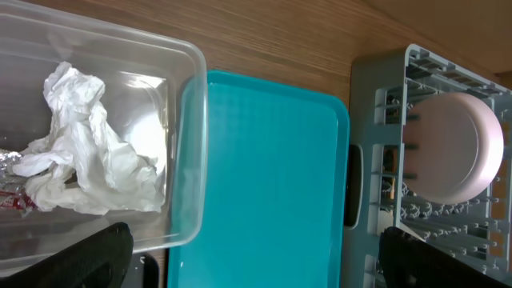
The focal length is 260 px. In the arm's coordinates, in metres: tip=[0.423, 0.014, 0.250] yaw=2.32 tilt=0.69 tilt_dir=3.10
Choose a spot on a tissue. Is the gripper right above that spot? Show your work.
Tissue: pixel (89, 161)
Spot straight below the gripper: (154, 175)
Gap right in the picture ≈ -0.060 m
Gap up in the picture ≈ 0.016 m
Picture right, in the arm's axes = (cos(yaw), sin(yaw)) = (cos(2.32), sin(2.32)) = (-0.681, 0.732)
Picture up, in the arm's axes = (-sin(yaw), cos(yaw)) = (-0.732, -0.681)
Move = gap right × picture right + gap up × picture up = -0.060 × (-0.681, 0.732) + 0.016 × (-0.732, -0.681) = (0.029, -0.055) m
Target = tip + move = (0.423, 0.014) + (0.029, -0.055) = (0.452, -0.041) m
Length of the move = √(0.029² + (-0.055)²) = 0.062 m
Lined up (within 0.02 m)? 0.062 ≥ 0.02, so no
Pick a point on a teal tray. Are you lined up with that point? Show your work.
Teal tray: pixel (272, 184)
Spot straight below the gripper: (154, 175)
Gap right in the picture ≈ 0.183 m
Gap up in the picture ≈ -0.027 m
Picture right, in the arm's axes = (cos(yaw), sin(yaw)) = (cos(2.32), sin(2.32)) = (-0.681, 0.732)
Picture up, in the arm's axes = (-sin(yaw), cos(yaw)) = (-0.732, -0.681)
Move = gap right × picture right + gap up × picture up = 0.183 × (-0.681, 0.732) + (-0.027) × (-0.732, -0.681) = (-0.105, 0.152) m
Target = tip + move = (0.423, 0.014) + (-0.105, 0.152) = (0.318, 0.166) m
Length of the move = √((-0.105)² + 0.152²) = 0.185 m
Lined up (within 0.02 m)? 0.185 ≥ 0.02, so no
